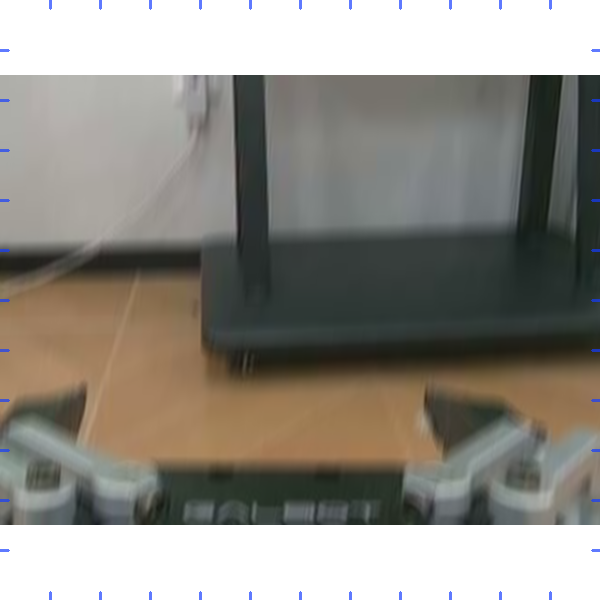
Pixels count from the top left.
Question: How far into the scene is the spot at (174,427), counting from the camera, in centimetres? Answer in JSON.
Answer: {"result_cm": 93.8}

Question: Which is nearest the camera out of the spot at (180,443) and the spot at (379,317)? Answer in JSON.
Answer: {"result": "spot at (180,443)"}

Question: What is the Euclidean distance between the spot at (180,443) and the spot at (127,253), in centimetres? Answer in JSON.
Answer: {"result_cm": 61.4}

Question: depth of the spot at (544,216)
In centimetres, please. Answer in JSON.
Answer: {"result_cm": 134.9}

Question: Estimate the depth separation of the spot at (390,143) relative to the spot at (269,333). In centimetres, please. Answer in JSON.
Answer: {"result_cm": 38.0}

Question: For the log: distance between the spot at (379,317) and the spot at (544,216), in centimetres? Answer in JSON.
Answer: {"result_cm": 47.4}

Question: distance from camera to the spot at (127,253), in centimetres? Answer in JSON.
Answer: {"result_cm": 142.1}

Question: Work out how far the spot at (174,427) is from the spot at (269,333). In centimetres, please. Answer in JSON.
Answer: {"result_cm": 18.2}

